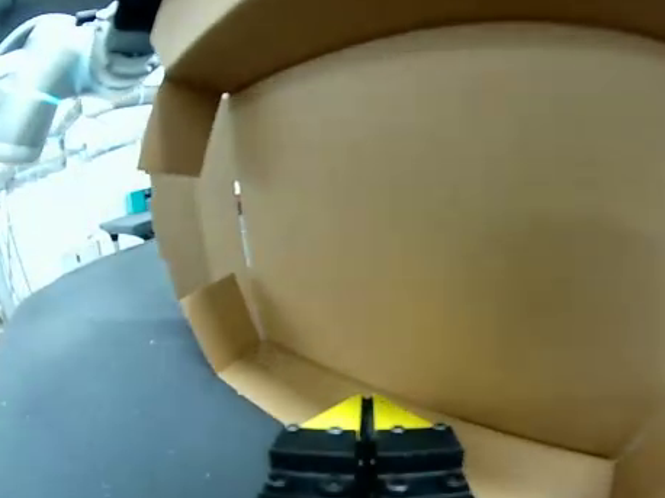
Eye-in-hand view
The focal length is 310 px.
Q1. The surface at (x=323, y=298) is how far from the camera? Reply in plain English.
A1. The surface at (x=323, y=298) appears at a camera distance of 5.3 inches.

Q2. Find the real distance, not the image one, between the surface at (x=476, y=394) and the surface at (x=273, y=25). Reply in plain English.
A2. The Euclidean distance from the surface at (x=476, y=394) to the surface at (x=273, y=25) measures 5.9 inches.

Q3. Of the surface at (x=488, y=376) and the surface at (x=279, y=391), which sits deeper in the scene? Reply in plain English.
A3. Given the surface at (x=488, y=376) and the surface at (x=279, y=391), the farther one from the lens is the surface at (x=279, y=391).

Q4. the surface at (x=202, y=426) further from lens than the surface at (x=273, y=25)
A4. Yes.

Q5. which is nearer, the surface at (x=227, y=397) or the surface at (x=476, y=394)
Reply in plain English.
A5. The nearer to the camera, of the surface at (x=227, y=397) and the surface at (x=476, y=394), is the surface at (x=476, y=394).

